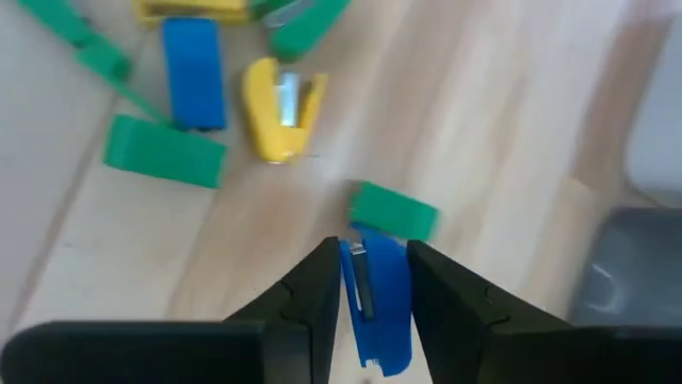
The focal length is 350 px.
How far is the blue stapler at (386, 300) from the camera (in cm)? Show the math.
True size ≈ 1.7 cm
Edges: (349, 305), (410, 297)
Size in the image = √((410 − 349)² + (305 − 297)²) = 62 px
Depth = focal length × true size ÷ size in the image = 350 × 1.7 ÷ 62 = 9.6 cm
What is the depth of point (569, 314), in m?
0.21
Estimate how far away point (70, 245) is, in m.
0.12
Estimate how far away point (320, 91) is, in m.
0.14
